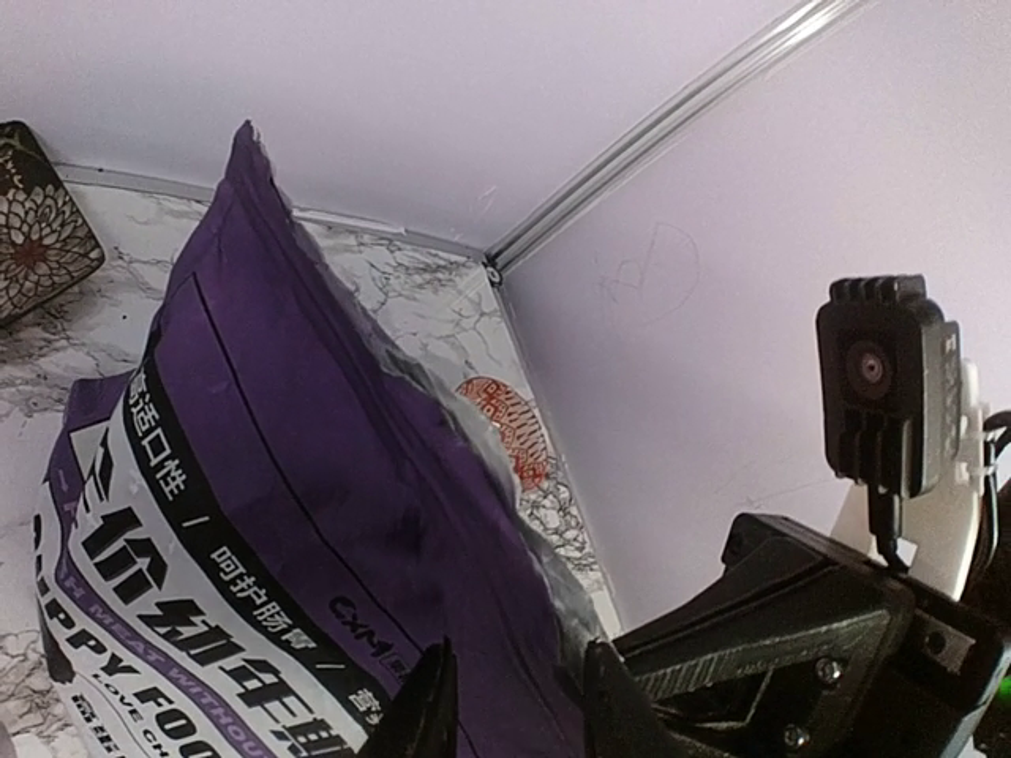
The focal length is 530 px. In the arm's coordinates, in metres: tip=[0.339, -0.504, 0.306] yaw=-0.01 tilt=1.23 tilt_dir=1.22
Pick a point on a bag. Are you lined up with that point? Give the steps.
Bag: at (278, 512)
Where the gripper would land if lowered vertically: (507, 668)
Offset right in the image ≈ -0.040 m
Offset up in the image ≈ 0.032 m
Image right, in the arm's axes = (cos(yaw), sin(yaw)) = (cos(-0.01), sin(-0.01)) = (1.000, -0.010)
Image up, in the arm's axes = (-sin(yaw), cos(yaw)) = (0.010, 1.000)
Move = offset right × image right + offset up × image up = -0.040 × (1.000, -0.010) + 0.032 × (0.010, 1.000) = (-0.040, 0.032) m
Target = tip + move = (0.339, -0.504) + (-0.040, 0.032) = (0.299, -0.472) m
Length of the move = √((-0.040)² + 0.032²) = 0.051 m
Lined up (within 0.02 m)? 0.051 ≥ 0.02, so no
